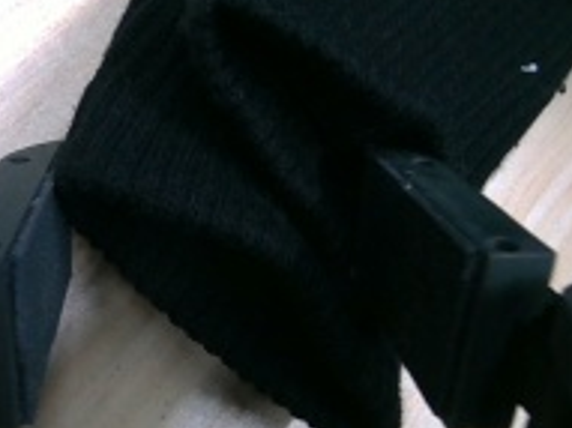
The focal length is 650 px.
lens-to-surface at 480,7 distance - 5.2 in
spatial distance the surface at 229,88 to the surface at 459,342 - 1.7 in
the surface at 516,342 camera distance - 3.1 in
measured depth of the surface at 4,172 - 3.3 in
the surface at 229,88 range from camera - 3.6 in
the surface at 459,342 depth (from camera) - 3.1 in
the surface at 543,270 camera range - 3.0 in
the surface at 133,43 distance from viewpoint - 3.7 in
